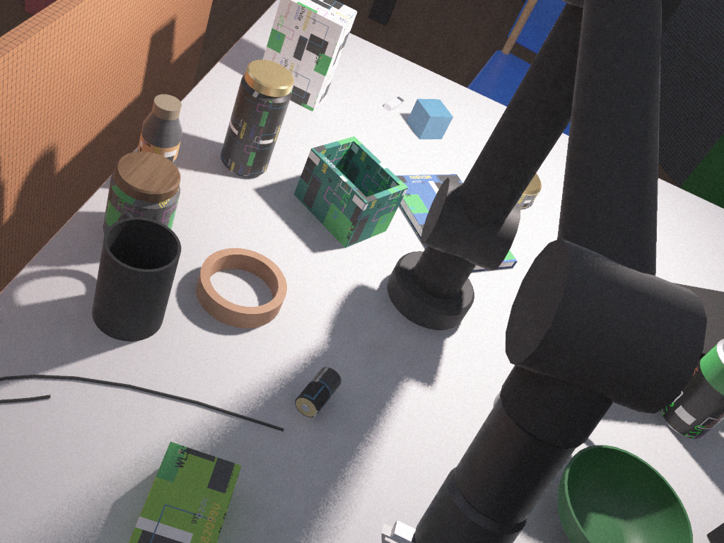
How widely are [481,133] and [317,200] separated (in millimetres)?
418

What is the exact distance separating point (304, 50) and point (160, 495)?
0.69 metres

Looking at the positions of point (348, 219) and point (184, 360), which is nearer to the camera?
point (184, 360)

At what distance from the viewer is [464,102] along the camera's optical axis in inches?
52.48

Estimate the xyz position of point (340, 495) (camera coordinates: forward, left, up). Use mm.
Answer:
(728, 20, -211)

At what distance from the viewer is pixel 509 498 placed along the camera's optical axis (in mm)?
488

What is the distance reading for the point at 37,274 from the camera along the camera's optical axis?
783 millimetres

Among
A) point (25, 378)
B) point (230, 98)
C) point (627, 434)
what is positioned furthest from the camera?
point (230, 98)

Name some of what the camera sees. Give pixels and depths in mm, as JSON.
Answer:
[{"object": "bin", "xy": [343, 196], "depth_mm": 943}, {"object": "jar", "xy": [143, 189], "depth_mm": 781}]

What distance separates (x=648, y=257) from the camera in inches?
18.25

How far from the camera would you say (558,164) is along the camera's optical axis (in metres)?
1.30

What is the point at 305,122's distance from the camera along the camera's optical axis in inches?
44.43

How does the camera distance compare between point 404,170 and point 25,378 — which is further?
point 404,170

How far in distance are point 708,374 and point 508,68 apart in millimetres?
1915

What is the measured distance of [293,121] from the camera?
1.12m

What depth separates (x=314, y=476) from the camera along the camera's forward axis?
0.73 meters

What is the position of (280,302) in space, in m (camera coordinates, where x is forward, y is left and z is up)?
(0.836, 0.088, -0.033)

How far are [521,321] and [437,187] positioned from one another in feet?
2.15
